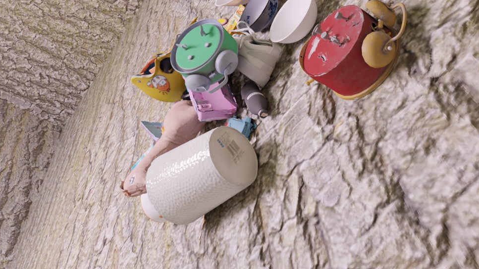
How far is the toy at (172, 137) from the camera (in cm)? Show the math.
Endpoints: (194, 108), (124, 195)
Physical size ≈ 23.2 cm
Size in the image = √((194 − 124)² + (195 − 108)²) = 112 px
Focal length ≈ 450 px
Depth = focal length × physical size ÷ size in the image = 450 × 23.2 ÷ 112 = 93.2 cm
